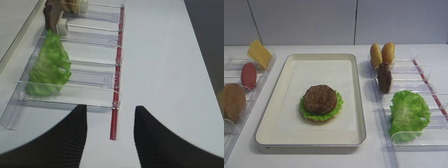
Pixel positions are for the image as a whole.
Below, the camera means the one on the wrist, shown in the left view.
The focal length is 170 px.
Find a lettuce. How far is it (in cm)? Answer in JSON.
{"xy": [49, 70], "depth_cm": 29.0}
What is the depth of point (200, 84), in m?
0.366
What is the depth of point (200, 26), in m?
0.603
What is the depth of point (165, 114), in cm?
31.6
